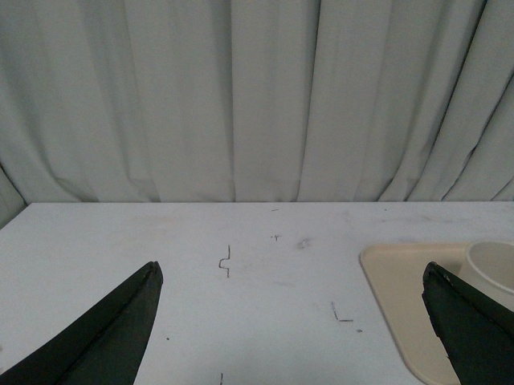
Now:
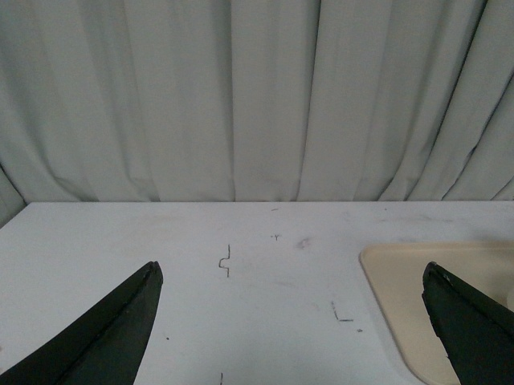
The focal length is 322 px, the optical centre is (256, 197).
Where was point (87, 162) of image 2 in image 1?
[88, 163]
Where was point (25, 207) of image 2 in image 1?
[25, 207]
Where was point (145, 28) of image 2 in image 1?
[145, 29]
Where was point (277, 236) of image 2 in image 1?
[277, 236]
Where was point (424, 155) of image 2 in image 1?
[424, 155]
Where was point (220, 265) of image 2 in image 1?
[220, 266]
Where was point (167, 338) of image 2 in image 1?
[167, 339]
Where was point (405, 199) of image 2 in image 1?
[405, 199]
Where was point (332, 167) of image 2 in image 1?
[332, 167]
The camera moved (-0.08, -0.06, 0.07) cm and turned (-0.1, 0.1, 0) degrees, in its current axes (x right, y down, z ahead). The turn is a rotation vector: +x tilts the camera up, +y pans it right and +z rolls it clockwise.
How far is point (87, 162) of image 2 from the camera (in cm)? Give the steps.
Same point in image 1: (88, 163)
Lens distortion: small
Corrected for the turn = (88, 163) rotated by (0.1, -0.1, 0) degrees = (87, 162)
Parallax in x = 87 - 87 = 0 px, too small to triangulate
Depth by eye ≈ 55.1 cm
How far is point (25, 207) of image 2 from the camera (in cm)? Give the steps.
Same point in image 1: (25, 207)
Lens distortion: small
Corrected for the turn = (25, 207) rotated by (0.1, -0.1, 0) degrees = (24, 206)
Parallax in x = 24 - 25 = -1 px, too small to triangulate
Depth by eye ≈ 61.9 cm
